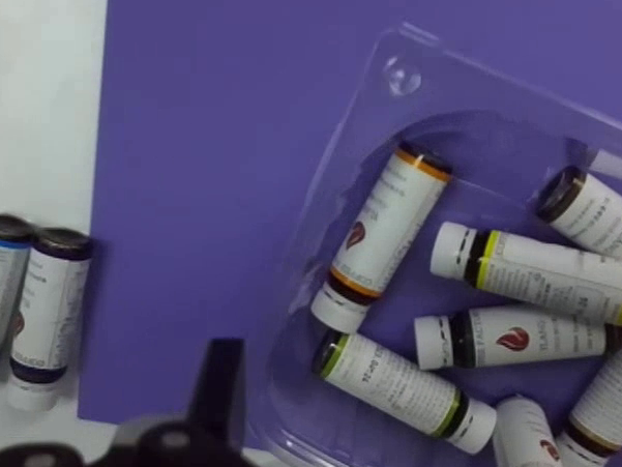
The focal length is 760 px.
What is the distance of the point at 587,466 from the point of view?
30.9 cm

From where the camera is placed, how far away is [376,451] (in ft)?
1.104

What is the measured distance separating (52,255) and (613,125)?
23.1 centimetres

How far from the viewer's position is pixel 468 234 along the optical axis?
0.967 ft

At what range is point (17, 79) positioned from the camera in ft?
1.042

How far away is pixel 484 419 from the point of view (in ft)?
1.015

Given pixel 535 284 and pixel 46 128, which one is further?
pixel 46 128

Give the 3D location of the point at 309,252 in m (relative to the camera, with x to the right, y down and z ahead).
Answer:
(0.000, 0.008, 0.322)

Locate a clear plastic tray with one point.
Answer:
(406, 73)

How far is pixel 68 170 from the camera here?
0.324 meters

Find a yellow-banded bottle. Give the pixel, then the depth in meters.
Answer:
(555, 272), 0.281 meters

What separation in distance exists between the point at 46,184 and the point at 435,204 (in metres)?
0.164

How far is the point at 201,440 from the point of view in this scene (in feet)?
0.374

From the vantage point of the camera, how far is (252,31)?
30.7 centimetres

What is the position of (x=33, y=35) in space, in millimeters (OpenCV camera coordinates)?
(-112, -80, 314)

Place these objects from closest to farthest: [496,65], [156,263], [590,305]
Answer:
[590,305] < [496,65] < [156,263]

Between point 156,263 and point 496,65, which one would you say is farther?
point 156,263

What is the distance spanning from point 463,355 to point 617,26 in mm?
141

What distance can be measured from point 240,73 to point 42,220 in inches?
4.20
